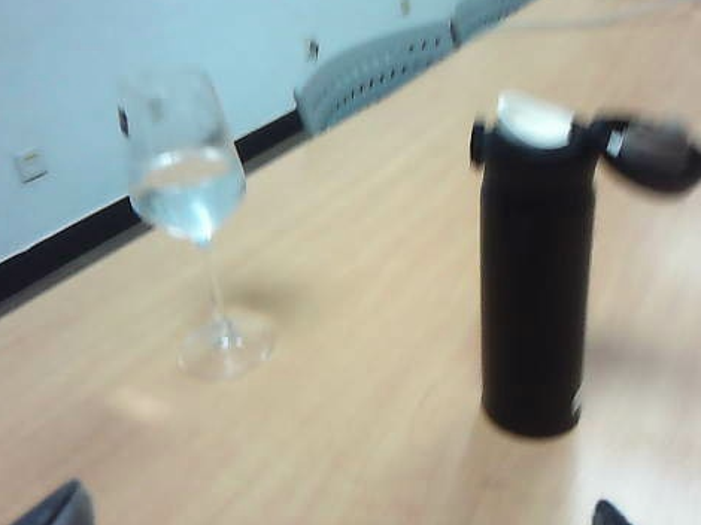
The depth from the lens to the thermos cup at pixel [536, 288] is 37.1 cm.
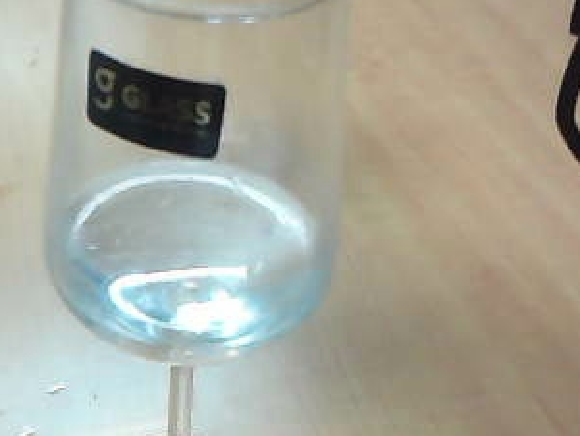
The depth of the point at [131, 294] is 19.9 cm.
